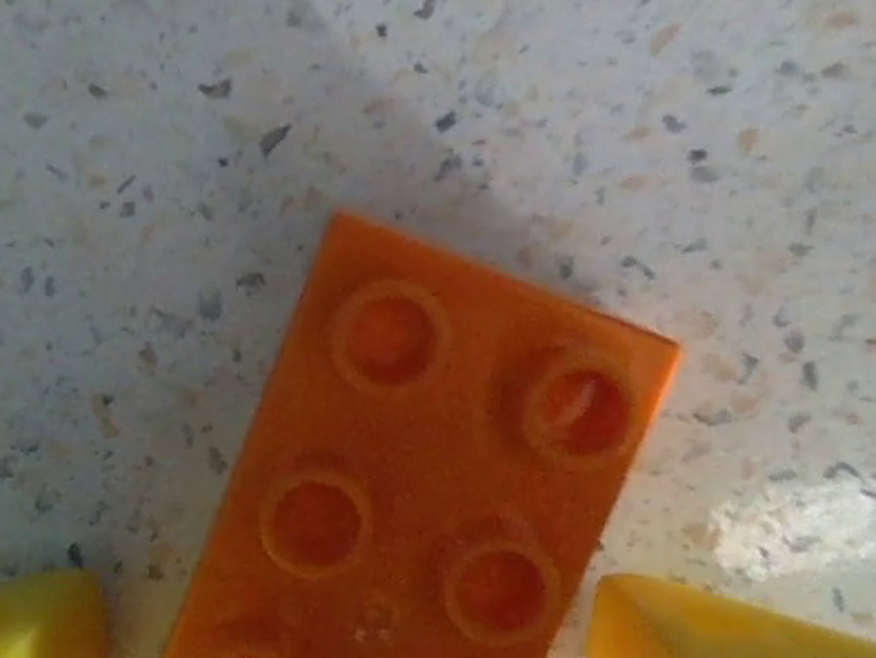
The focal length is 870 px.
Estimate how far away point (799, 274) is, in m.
0.089
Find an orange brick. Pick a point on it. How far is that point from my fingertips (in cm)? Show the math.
Where the fingertips would meet: pixel (345, 616), depth ≈ 9.3 cm
Orange brick: pixel (454, 416), depth ≈ 7.1 cm
Ahead = object depth − fingertip depth = 7.1 − 9.3 = -2.2 cm
Right of the fingertips ≈ 0.9 cm
Down from the fingertips ≈ -2.5 cm
Straight-line distance = √(ahead² + right² + down²) = √((-2.2)² + 0.9² + (-2.5)²) = 3.4 cm
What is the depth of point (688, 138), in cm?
8.7
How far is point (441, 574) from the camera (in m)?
0.073
